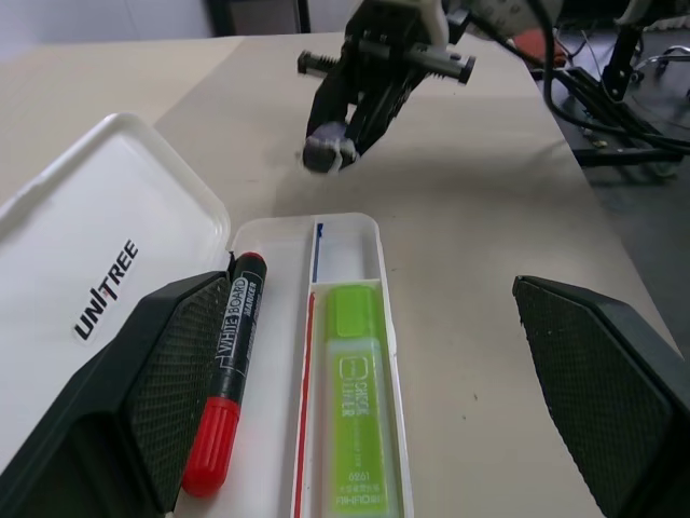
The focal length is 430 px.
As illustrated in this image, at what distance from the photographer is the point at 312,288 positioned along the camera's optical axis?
21.7 centimetres

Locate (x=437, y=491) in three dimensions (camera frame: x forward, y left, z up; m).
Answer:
(0.154, -0.034, -0.084)

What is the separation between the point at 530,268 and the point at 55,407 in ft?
0.745

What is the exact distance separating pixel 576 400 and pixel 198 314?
2.86 inches

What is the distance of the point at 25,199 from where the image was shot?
15.4 centimetres

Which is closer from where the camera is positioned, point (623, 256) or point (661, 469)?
point (661, 469)

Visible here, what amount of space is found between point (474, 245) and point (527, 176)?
0.305ft

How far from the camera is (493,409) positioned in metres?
0.174

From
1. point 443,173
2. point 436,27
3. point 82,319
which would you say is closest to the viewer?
point 82,319

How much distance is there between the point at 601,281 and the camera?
0.224 m

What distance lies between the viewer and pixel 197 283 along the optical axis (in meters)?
0.088

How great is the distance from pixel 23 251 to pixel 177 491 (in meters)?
0.122

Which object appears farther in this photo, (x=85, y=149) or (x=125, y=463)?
(x=85, y=149)

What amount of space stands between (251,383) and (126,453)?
13.7 centimetres

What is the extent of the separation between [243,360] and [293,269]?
0.239ft

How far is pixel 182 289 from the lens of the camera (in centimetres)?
8.3

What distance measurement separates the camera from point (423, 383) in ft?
0.616

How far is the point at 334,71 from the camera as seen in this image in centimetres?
24.1

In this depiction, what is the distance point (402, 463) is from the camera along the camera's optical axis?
0.520 ft

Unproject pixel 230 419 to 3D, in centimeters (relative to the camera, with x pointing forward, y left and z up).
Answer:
(17.0, 4.5, -6.4)

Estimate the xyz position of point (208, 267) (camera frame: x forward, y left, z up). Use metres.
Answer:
(0.234, 0.074, -0.004)

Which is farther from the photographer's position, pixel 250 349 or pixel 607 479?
pixel 250 349

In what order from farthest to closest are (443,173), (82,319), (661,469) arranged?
(443,173)
(82,319)
(661,469)
